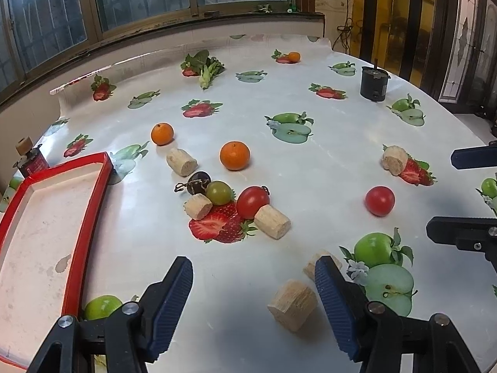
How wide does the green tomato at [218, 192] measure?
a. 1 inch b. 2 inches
a. 1 inch
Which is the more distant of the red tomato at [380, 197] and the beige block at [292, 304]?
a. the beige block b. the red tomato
b. the red tomato
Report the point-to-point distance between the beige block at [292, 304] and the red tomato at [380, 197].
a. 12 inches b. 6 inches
b. 6 inches
